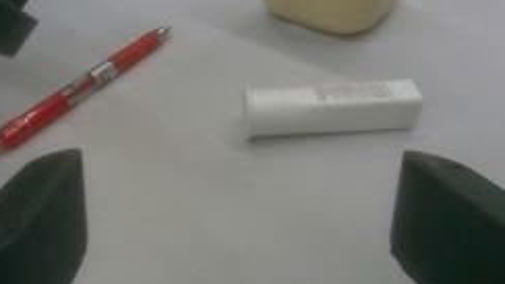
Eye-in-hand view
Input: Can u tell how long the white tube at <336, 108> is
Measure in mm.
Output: It measures roughly 89 mm.
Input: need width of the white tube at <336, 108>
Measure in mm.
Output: Just about 23 mm.
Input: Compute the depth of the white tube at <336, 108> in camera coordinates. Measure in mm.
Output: I'd estimate 225 mm.
